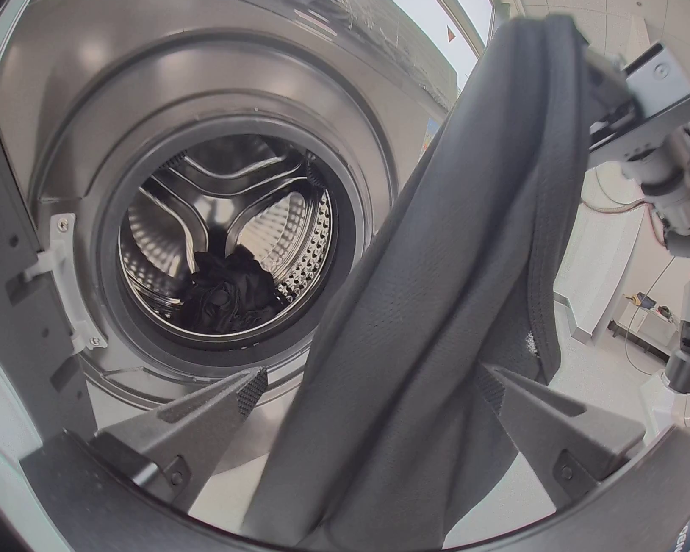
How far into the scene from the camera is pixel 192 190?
362mm

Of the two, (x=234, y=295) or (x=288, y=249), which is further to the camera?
(x=288, y=249)

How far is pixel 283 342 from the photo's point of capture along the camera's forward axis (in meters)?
0.340

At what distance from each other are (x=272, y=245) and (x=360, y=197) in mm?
354

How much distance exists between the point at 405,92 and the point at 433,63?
3.47 inches

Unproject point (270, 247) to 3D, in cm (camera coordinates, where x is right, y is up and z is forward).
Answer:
(-19.5, 7.3, 55.9)

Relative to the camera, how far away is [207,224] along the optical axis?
0.407 metres

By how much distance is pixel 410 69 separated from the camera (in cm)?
20.3

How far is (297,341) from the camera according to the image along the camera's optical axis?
334mm

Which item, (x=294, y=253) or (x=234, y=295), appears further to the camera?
(x=294, y=253)

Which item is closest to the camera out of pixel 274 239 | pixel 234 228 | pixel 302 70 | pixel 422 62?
pixel 302 70

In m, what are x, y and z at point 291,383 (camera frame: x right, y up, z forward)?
(-0.094, -0.183, 0.355)

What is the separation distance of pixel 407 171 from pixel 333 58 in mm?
190

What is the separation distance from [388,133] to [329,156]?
0.096 metres

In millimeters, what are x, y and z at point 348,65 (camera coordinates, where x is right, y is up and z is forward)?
(-1, 219, 168)

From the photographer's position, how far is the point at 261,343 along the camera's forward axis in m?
0.342

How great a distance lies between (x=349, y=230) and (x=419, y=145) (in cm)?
17.4

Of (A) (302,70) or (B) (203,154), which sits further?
(B) (203,154)

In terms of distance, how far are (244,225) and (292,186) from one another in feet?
0.502

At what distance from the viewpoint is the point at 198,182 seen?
364 millimetres

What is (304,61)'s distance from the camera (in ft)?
0.490

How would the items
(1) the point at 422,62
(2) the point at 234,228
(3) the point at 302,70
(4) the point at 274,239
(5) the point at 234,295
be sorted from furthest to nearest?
(4) the point at 274,239, (2) the point at 234,228, (5) the point at 234,295, (1) the point at 422,62, (3) the point at 302,70

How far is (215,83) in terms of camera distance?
0.125 meters
